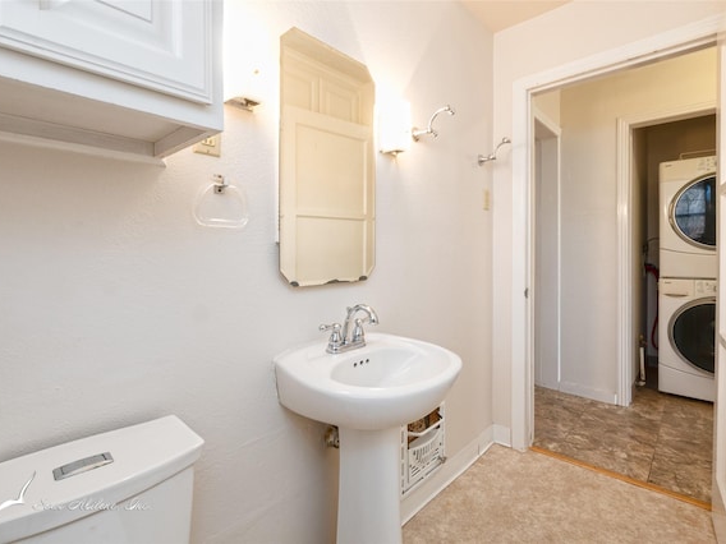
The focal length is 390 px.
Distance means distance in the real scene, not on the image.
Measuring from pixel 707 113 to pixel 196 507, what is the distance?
358 centimetres

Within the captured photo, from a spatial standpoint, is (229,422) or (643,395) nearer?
(229,422)

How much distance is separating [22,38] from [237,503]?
1.12 meters

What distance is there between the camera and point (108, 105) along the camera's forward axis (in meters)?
0.62

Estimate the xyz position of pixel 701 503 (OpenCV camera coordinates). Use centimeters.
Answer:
(148, 102, 177)

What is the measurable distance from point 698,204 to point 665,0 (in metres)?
1.70

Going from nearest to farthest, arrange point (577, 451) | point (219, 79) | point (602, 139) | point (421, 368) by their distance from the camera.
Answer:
1. point (219, 79)
2. point (421, 368)
3. point (577, 451)
4. point (602, 139)

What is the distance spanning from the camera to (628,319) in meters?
2.83

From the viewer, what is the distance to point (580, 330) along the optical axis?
303cm

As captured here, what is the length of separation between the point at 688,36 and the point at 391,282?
1.68 m

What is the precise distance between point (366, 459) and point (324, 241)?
69 centimetres

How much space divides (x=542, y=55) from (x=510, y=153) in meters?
0.52

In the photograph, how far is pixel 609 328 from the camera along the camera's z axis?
290cm

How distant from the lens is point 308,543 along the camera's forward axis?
4.21 ft

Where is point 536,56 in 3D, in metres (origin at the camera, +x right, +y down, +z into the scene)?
(0.93, -1.16, 2.14)

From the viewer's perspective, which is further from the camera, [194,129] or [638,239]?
[638,239]

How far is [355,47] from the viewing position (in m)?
1.42

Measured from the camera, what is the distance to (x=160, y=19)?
650mm

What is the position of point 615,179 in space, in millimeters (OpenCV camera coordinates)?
(1788, -659, 2831)

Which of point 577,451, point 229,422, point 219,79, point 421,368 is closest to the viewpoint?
point 219,79

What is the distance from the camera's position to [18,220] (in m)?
0.72

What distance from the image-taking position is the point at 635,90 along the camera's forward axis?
2818 millimetres

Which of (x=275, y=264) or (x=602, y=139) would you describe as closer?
(x=275, y=264)
